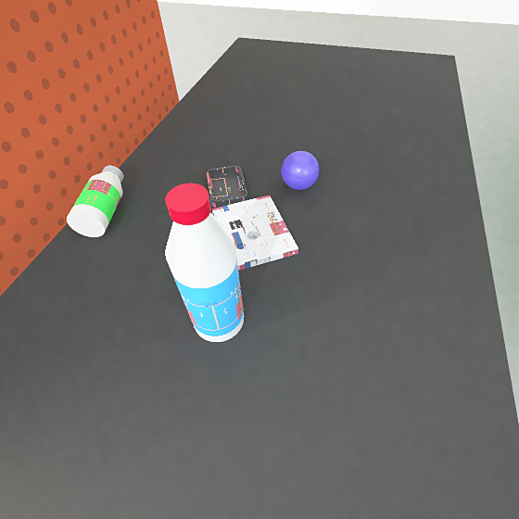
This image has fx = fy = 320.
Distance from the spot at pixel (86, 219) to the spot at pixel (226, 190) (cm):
20.0cm
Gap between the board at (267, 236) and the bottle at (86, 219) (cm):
13.8cm
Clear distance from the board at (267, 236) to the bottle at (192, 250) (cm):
3.7cm
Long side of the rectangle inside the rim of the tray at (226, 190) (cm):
7.4cm
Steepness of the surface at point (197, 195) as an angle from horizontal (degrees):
0 degrees
